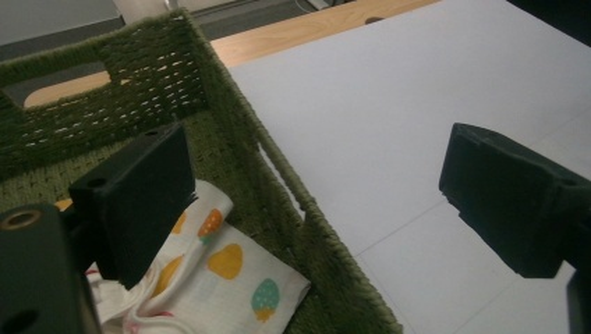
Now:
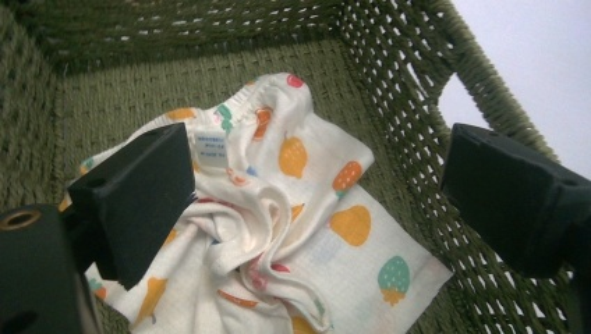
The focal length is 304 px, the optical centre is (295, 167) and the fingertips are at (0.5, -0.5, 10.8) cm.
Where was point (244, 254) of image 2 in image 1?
[115, 309]
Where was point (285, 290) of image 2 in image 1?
[154, 331]
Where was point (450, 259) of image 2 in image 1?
[310, 270]
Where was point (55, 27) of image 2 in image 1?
out of view
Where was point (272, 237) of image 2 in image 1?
[144, 290]
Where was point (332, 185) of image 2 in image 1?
[198, 233]
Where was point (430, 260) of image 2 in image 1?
[292, 276]
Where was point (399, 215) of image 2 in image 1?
[269, 243]
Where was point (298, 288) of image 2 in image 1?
[169, 327]
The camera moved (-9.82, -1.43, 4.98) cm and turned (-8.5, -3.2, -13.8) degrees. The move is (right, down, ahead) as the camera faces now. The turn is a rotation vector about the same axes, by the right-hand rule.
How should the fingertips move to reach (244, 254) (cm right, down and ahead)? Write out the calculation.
Match in image 1: (115, 309)
Lens distortion: small
With the camera's turn undone = (115, 309) rotated by (8.5, 3.2, 13.8) degrees = (123, 214)
Disparity in x = 123 - 244 = -121 px
Pixels from centre = 123 - 295 = -172 px
Depth = (focal length × move right - pixels from centre × move ahead) / disparity = (304 × (-9.82) - (-172) × 4.98) / (-121) = (-2985.28 - (-856.56)) / (-121) = -2128.72 / (-121) = 17.6 cm
Right of the camera = (x - centre x) × depth / focal length = (244 - 295) × 17.6 / 304 = -3.0 cm
Down from the camera = (y - centre y) × depth / focal length = (254 - 167) × 17.6 / 304 = 5.0 cm
From the fingertips = (right, down, depth) - fingertips = (-3.0, 5.0, 17.6) - (0.5, -0.5, 10.8) = (-3.5, 5.5, 6.8) cm
Is that point where the fingertips would close? no
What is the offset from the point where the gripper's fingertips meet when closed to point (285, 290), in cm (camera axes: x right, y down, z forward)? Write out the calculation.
Match in image 1: (154, 331)
Lens distortion: small
With the camera's turn undone = (154, 331) rotated by (8.5, 3.2, 13.8) degrees = (154, 241)
Disparity in x = 154 - 285 = -131 px
Pixels from centre = 154 - 295 = -141 px
Depth = (focal length × move right - pixels from centre × move ahead) / disparity = (304 × (-9.82) - (-141) × 4.98) / (-131) = (-2985.28 - (-702.18)) / (-131) = -2283.1 / (-131) = 17.4 cm
Right of the camera = (x - centre x) × depth / focal length = (285 - 295) × 17.4 / 304 = -0.6 cm
Down from the camera = (y - centre y) × depth / focal length = (290 - 167) × 17.4 / 304 = 7.0 cm
From the fingertips = (right, down, depth) - fingertips = (-0.6, 7.0, 17.4) - (0.5, -0.5, 10.8) = (-1.1, 7.5, 6.6) cm
Is that point where the fingertips would close? no
